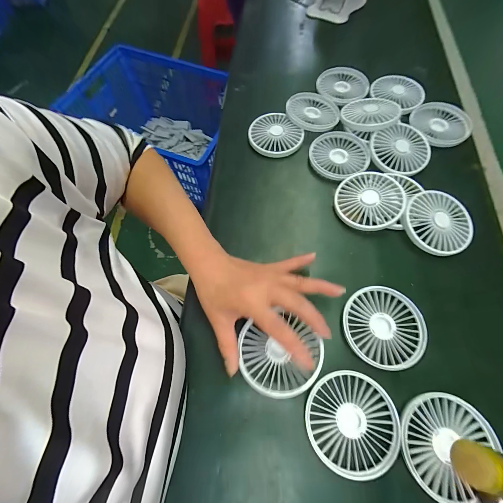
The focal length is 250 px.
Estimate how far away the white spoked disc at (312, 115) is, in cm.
42.6
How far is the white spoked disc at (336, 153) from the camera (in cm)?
39.1
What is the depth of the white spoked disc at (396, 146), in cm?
38.2
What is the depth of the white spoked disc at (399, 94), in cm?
44.6
